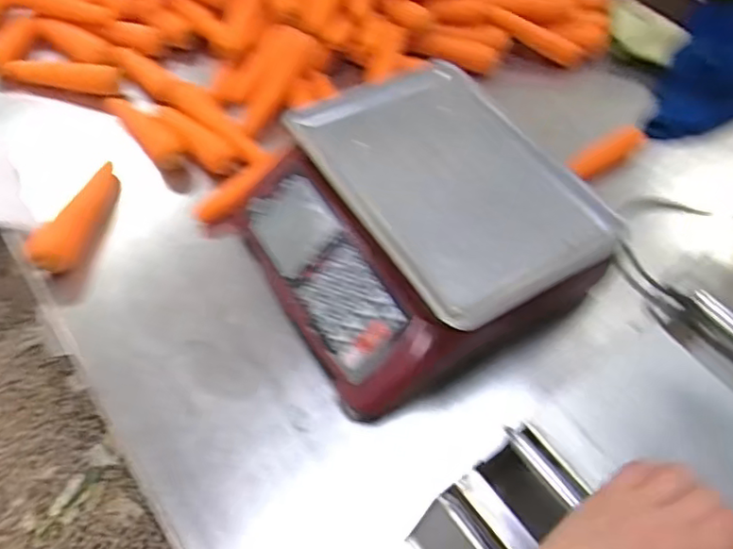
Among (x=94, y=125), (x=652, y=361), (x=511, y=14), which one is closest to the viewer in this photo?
(x=652, y=361)

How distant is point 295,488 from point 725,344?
46.6 centimetres

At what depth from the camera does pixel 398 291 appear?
0.61m

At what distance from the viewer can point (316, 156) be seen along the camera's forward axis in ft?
2.23

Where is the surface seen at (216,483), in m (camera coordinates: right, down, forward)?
(-0.145, 0.202, 0.584)

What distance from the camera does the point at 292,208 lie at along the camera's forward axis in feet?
2.28

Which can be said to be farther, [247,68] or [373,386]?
[247,68]

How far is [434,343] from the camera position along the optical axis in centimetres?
60.0

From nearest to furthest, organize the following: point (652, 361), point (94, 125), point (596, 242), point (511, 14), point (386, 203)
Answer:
point (652, 361) < point (596, 242) < point (386, 203) < point (94, 125) < point (511, 14)

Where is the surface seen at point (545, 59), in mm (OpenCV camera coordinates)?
(292, -351, 986)

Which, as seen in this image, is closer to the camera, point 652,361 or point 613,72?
point 652,361

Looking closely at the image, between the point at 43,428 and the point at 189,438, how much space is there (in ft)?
3.38

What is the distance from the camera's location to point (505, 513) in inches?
18.21

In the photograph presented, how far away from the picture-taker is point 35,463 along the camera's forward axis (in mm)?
1382

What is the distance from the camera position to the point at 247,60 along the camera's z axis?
872mm

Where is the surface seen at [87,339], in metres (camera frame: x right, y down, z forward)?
(-0.306, 0.071, 0.663)

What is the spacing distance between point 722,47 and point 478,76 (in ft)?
1.30

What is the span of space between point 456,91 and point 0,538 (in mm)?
1307

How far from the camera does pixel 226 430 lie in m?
0.62

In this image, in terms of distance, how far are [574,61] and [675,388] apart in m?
0.62

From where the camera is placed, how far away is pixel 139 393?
626 millimetres

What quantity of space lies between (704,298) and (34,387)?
4.820ft

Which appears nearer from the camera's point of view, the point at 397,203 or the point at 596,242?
the point at 596,242
